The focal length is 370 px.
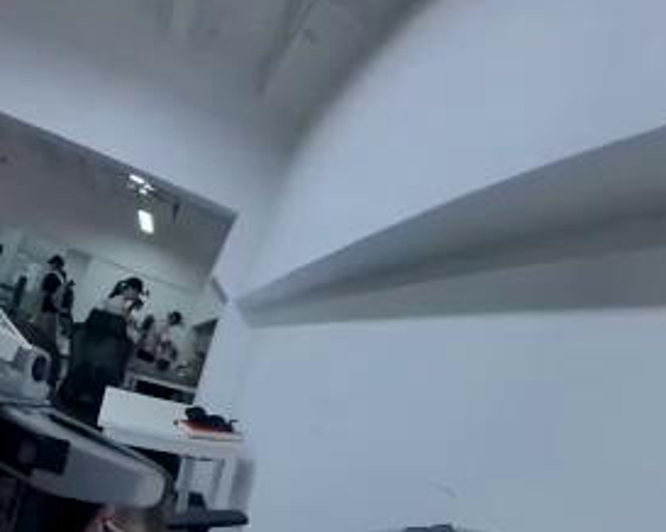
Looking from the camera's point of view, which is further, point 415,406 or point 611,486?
point 415,406

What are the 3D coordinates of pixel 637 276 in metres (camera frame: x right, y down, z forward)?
(0.406, -0.002, 0.395)

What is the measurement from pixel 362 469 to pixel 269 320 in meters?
1.274

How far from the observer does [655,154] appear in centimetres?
34.3

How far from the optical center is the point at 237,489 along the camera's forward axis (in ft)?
5.292

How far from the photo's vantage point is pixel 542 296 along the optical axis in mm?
535

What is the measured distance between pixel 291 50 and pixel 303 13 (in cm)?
29.4

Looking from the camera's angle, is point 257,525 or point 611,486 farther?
point 257,525

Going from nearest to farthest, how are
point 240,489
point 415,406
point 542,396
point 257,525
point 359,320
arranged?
point 542,396, point 415,406, point 359,320, point 257,525, point 240,489

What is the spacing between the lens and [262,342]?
1.998 meters

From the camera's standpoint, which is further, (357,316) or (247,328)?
(247,328)

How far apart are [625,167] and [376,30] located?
6.504ft

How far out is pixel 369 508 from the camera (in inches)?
28.56

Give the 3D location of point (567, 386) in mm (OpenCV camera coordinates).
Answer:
(325, 165, 432)

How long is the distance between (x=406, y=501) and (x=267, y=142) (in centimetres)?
252.4

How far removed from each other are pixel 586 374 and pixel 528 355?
0.369ft

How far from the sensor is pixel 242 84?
8.796 feet

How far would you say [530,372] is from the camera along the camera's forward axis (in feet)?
1.636

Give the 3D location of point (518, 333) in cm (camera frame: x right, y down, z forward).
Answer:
(30.2, 10.5, 55.1)

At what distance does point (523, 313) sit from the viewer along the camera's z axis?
0.558 m

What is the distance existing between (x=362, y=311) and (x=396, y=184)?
1.323 ft

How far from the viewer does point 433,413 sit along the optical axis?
66.3 centimetres

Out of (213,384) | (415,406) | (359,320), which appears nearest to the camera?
(415,406)
